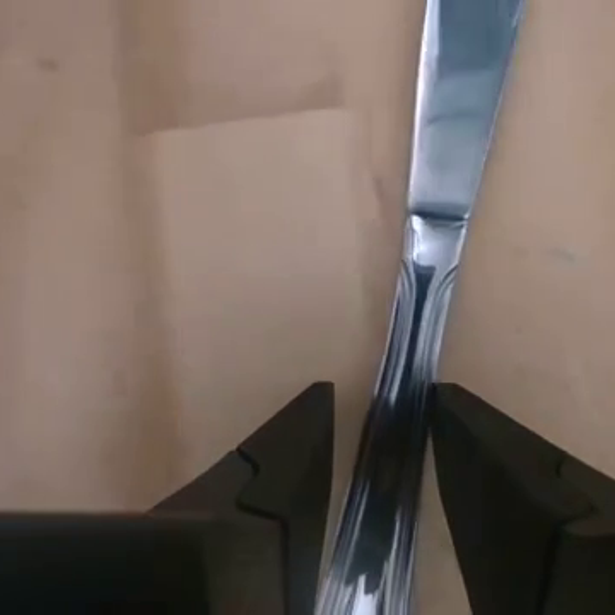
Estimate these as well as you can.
Input: The silver table knife at (456, 103) closer than 5 inches to the fingertips?
Output: yes
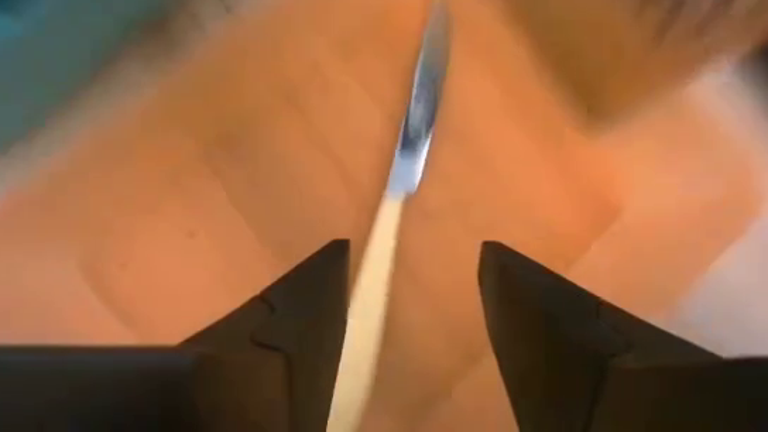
Input: The knife at (412, 136) closer than 10 inches to the fingertips?
Output: yes
